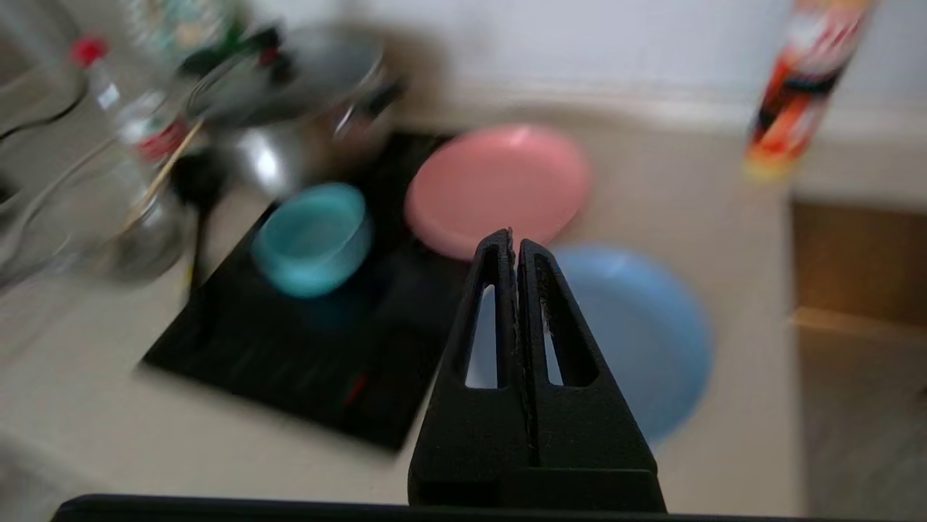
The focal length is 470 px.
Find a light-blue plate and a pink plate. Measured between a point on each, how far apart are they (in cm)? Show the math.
Light-blue plate: at (639, 305), depth ≈ 41.9 cm
Pink plate: at (503, 180), depth ≈ 55.2 cm
Difference across the image ≈ 17.4 cm
Depth difference = 55.2 - 41.9 = 13.3 cm
Distance = sqrt(difference across the image^2 + depth difference^2) = sqrt(17.4^2 + 13.3^2) = 21.9 cm
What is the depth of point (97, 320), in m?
0.545
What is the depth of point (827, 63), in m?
0.430
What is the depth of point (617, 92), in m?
0.604
